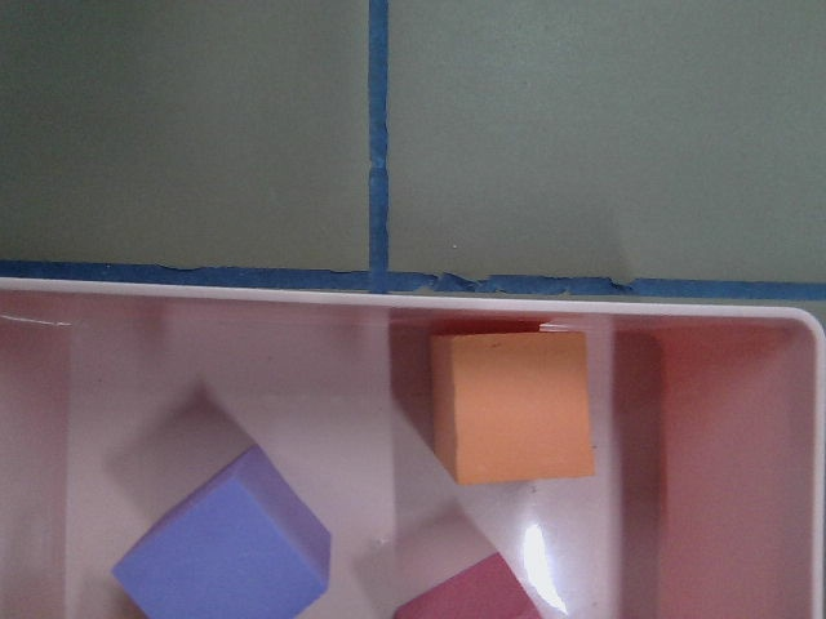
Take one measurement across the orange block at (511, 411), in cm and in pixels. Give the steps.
Real size ~ 6.1 cm
Opposite edges: (507, 332), (515, 481)
Size in the image = sqrt((515 - 507)**2 + (481 - 332)**2) = 149 px
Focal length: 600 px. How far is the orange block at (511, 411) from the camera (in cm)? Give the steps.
Depth = focal length * real size / size in the image = 600 * 6.1 / 149 = 24.6 cm
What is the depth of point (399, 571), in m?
0.307
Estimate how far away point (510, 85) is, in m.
0.320
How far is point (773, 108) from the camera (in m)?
0.337
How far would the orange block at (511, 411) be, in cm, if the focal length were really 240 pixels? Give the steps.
Depth = focal length * real size / size in the image = 240 * 6.1 / 149 = 9.8 cm
